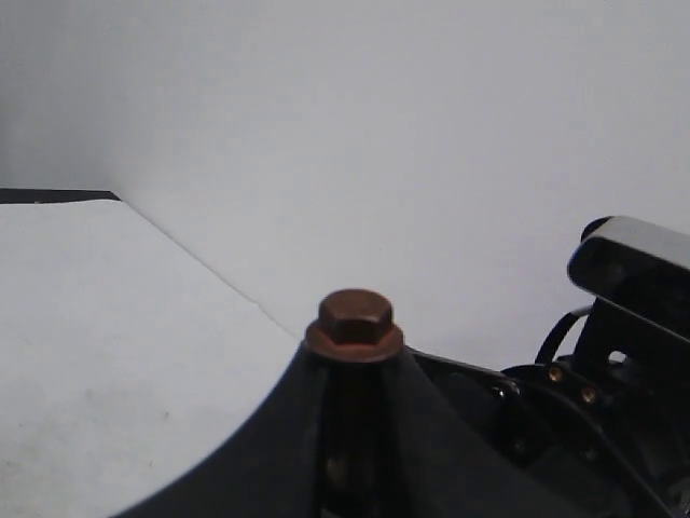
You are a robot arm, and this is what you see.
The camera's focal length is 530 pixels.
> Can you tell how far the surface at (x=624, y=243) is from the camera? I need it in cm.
17.8cm.
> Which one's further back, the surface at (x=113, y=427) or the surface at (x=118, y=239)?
The surface at (x=118, y=239).
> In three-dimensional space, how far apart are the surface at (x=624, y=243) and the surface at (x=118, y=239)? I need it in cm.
69.3cm.
